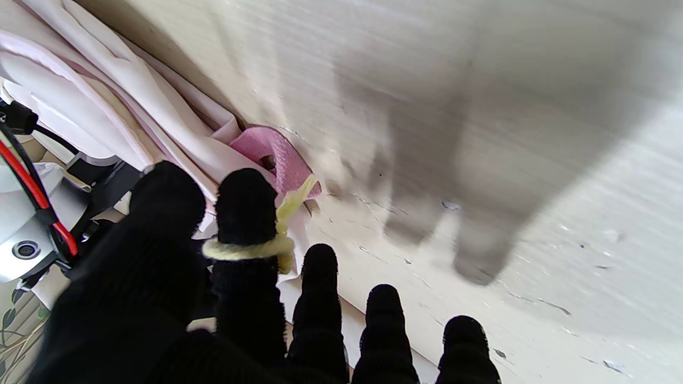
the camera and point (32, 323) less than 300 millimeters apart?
No.

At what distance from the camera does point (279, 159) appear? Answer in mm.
171 millimeters.

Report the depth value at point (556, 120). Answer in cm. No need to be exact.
Looks like 7 centimeters.

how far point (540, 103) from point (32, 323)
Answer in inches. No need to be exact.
Roughly 30 inches.

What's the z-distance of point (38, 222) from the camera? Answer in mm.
Point (38, 222) sits about 172 millimeters away.

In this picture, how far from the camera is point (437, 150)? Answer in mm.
It's about 100 millimeters away.

